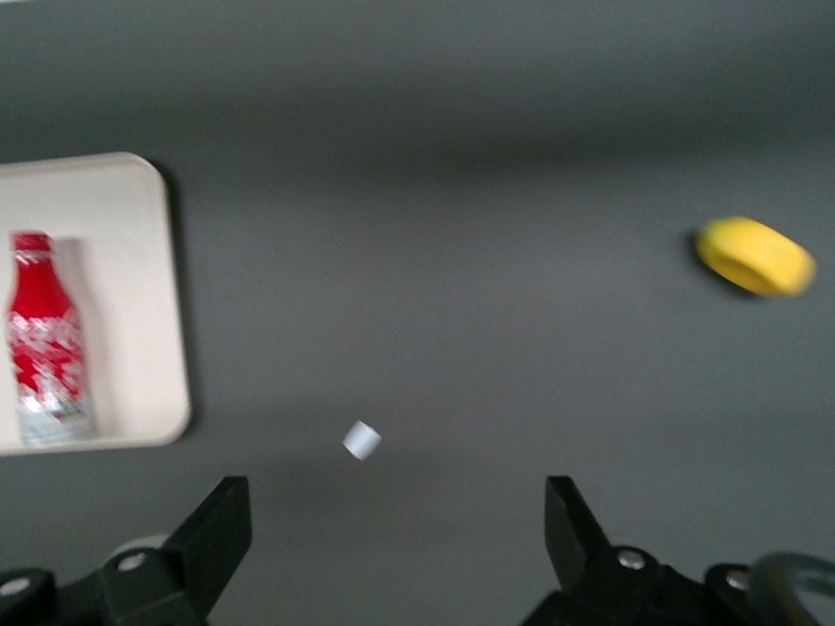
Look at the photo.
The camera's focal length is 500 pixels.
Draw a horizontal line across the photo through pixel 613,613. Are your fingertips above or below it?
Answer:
Above.
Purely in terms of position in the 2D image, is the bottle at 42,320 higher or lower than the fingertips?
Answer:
Higher.
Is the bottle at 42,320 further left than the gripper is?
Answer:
Yes.
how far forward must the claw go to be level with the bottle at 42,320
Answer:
0.293 m.
